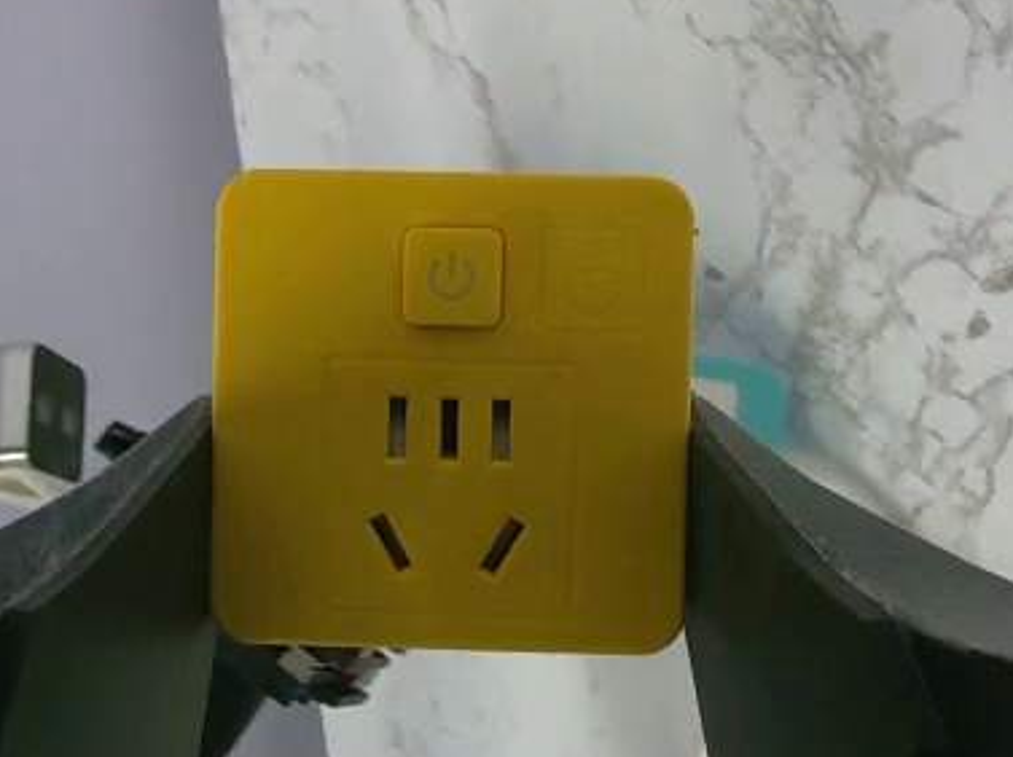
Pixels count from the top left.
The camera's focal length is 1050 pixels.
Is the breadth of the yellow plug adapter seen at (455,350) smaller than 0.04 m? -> no
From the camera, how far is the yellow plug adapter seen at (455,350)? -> approx. 13 cm
